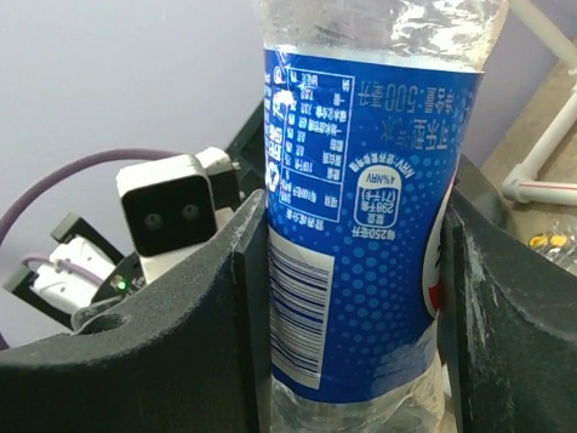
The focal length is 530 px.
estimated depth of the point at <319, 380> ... 0.13 meters.
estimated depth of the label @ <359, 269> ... 0.12 meters.
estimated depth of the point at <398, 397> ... 0.13 meters.
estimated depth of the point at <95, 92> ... 0.82 meters.
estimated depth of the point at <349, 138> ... 0.11 meters.
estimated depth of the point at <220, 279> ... 0.10 meters.
